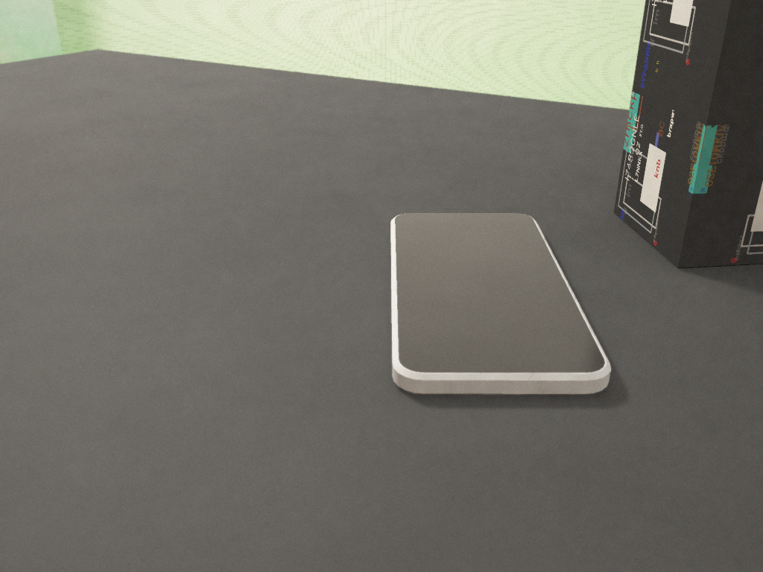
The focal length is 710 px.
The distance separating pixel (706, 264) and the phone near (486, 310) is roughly 11.6 cm.
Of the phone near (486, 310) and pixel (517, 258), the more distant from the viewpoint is pixel (517, 258).
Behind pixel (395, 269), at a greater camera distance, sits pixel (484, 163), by 16.0 cm.
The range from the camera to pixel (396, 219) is 34.0 cm.
